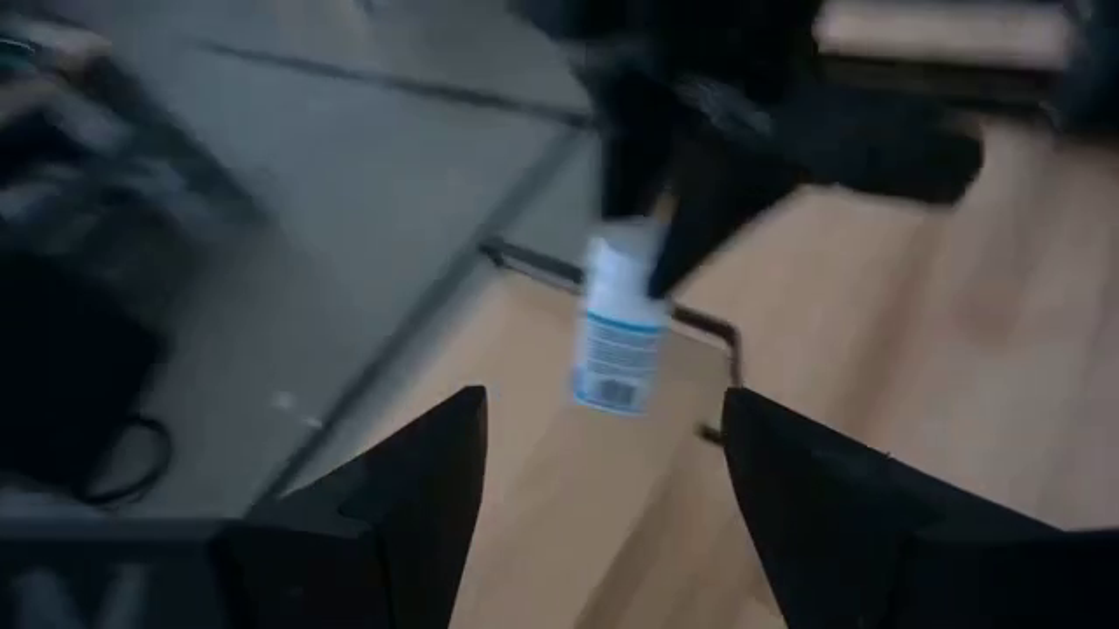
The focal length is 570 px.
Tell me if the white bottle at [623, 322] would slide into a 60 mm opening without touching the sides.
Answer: yes
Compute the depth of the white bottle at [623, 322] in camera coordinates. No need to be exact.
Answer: around 0.24 m
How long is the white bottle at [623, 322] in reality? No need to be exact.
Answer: around 0.09 m
